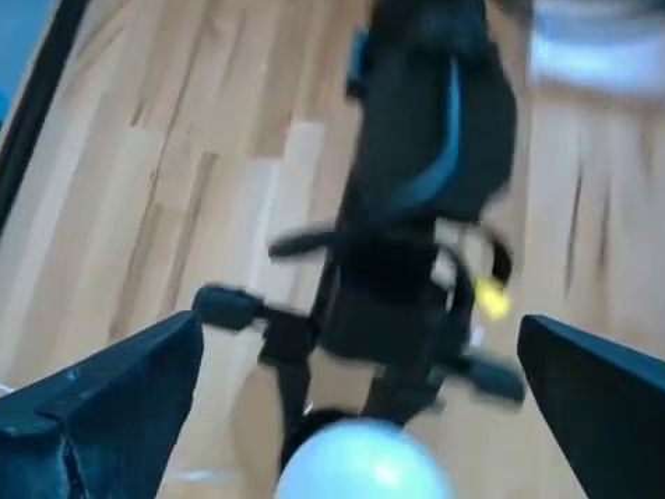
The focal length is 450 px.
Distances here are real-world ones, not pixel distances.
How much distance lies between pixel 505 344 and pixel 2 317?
0.50 meters

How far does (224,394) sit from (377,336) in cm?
28.2

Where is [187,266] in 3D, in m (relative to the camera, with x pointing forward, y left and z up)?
(0.457, 0.149, -0.017)

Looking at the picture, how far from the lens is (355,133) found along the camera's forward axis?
1.682ft

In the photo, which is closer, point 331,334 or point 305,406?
point 331,334

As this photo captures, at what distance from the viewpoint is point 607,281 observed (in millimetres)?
483

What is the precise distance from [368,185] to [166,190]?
0.36m

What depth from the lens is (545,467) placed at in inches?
16.83

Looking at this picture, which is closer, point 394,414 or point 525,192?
point 394,414

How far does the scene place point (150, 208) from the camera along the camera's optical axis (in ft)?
1.54

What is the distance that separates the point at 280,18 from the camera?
54.3cm

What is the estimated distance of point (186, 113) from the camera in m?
0.50

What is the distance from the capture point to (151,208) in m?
0.47

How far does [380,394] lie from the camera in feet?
0.86

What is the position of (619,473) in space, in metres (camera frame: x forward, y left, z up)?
(0.076, -0.047, -0.037)

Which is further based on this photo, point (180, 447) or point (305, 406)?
point (180, 447)

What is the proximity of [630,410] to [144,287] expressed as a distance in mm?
444
